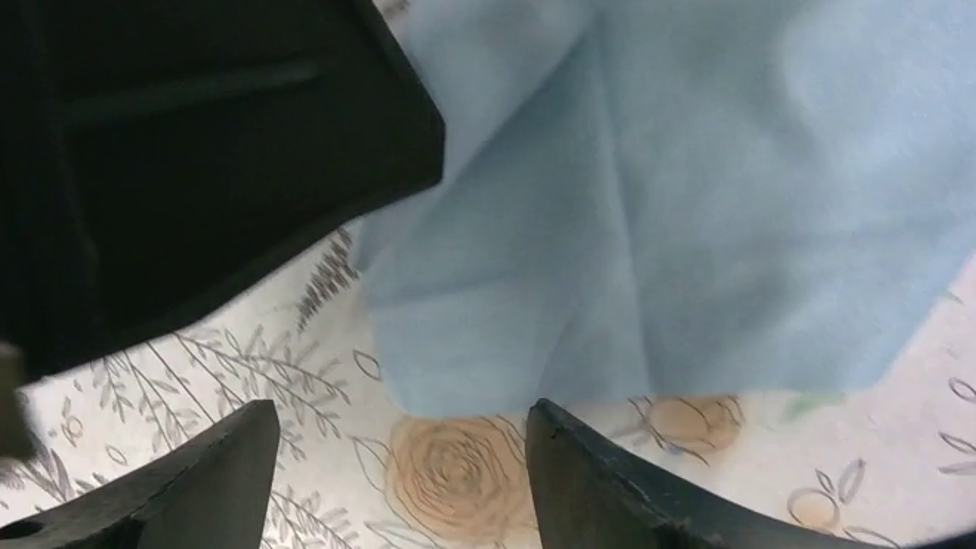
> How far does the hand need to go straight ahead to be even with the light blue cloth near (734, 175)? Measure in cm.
2.6
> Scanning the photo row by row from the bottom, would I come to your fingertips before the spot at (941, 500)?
no
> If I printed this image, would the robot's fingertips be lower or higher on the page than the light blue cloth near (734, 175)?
lower
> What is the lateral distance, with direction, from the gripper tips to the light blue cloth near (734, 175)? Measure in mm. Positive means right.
+68
